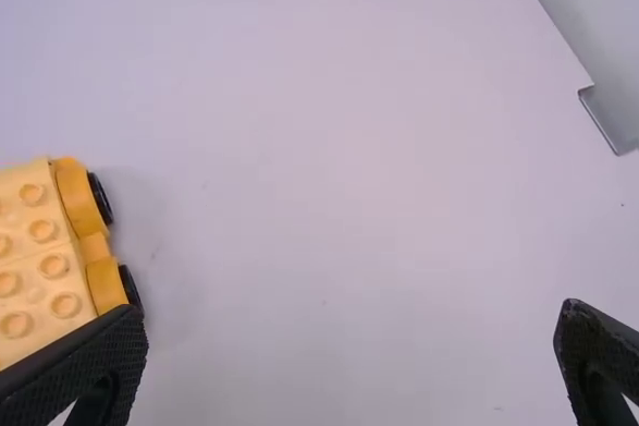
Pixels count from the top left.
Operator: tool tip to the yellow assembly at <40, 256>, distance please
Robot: ~139 millimeters
